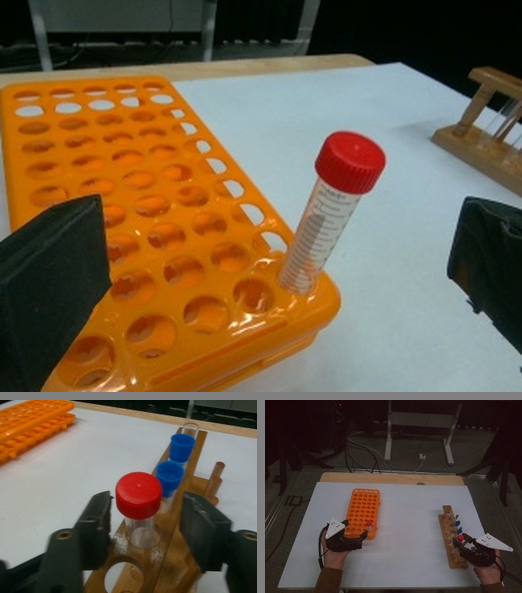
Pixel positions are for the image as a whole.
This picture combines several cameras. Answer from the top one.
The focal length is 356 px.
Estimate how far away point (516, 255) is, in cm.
6.8
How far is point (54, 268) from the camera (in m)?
0.068
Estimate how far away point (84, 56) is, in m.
1.870
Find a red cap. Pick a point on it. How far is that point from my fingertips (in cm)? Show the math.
Where the fingertips would meet: pixel (274, 219), depth ≈ 11.4 cm
Red cap: pixel (351, 162), depth ≈ 11.0 cm
Forward = object depth − fingertip depth = 11.0 − 11.4 = -0.4 cm
Right of the fingertips ≈ 2.4 cm
Down from the fingertips ≈ -1.8 cm
Distance = √(forward² + right² + down²) = √((-0.4)² + 2.4² + (-1.8)²) = 3.0 cm
